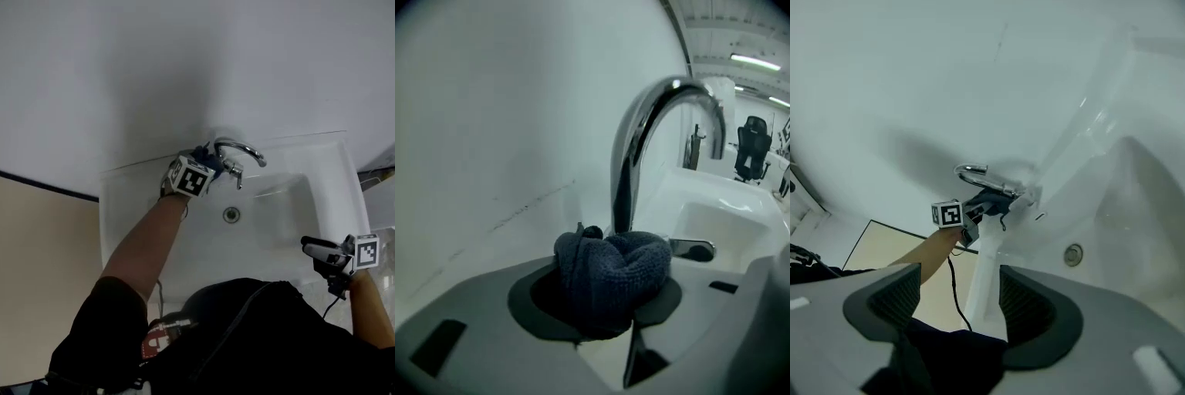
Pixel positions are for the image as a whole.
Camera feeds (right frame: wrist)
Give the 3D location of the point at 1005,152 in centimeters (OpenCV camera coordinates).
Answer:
(5.6, -13.6, 41.1)

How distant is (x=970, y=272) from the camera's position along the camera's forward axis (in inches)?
38.23

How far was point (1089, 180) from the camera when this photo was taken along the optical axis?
30.0 centimetres

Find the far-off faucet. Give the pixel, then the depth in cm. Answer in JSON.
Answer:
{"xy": [977, 174], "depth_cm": 42.1}

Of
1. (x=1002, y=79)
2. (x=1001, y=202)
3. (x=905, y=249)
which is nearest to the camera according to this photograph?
(x=1002, y=79)

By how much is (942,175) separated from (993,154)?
0.725 ft

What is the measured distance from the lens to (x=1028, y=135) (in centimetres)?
36.2

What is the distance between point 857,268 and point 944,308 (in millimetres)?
790

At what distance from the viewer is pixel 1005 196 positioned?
441 millimetres

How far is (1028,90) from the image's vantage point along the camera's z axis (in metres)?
0.277

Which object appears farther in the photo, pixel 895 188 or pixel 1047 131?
pixel 895 188

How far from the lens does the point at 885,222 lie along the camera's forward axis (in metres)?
1.012

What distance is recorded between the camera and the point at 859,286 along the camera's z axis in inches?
1.50

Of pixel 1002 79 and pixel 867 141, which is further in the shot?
pixel 867 141

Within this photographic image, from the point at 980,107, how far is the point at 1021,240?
46.7 cm

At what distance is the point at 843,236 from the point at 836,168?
3.753 feet

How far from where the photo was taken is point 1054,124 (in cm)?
32.7

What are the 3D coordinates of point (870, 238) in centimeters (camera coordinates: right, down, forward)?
(-103.4, 37.3, 93.9)
